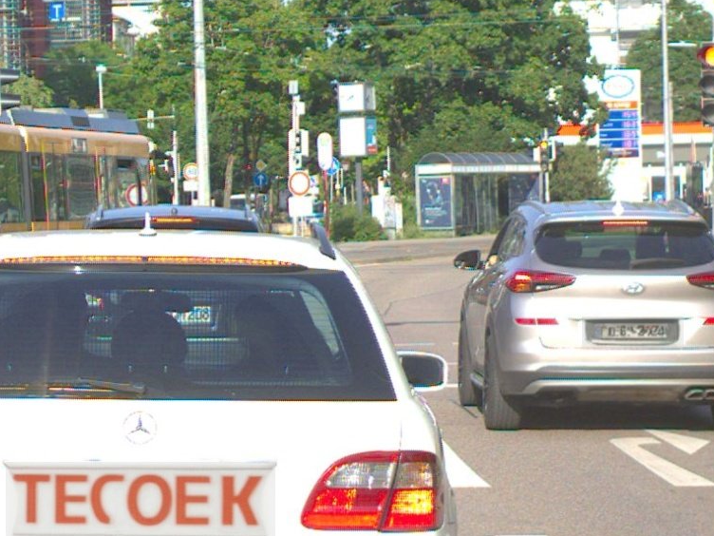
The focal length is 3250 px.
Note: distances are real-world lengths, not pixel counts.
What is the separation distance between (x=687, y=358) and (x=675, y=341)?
254 mm

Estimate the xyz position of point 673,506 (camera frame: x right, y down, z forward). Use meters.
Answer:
(1.69, 1.26, 17.44)

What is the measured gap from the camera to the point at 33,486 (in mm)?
8309

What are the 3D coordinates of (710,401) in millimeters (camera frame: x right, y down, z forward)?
(2495, 938, 23065)

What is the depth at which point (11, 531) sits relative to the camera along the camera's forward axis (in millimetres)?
8372

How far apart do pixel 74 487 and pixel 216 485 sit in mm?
772

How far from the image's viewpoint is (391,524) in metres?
8.43

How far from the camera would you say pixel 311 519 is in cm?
842

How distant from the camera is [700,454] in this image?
21079 millimetres

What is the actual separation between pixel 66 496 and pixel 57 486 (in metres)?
0.09

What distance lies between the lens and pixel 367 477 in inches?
331

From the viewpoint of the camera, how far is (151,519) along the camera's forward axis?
8.41 m

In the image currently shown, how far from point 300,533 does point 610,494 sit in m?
10.1

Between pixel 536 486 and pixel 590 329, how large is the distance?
372 centimetres

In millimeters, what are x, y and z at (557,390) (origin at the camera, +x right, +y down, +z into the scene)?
(1394, 838, 22624)

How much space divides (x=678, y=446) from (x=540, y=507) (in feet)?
15.0

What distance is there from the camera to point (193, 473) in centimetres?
881

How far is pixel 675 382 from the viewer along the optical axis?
22.5m
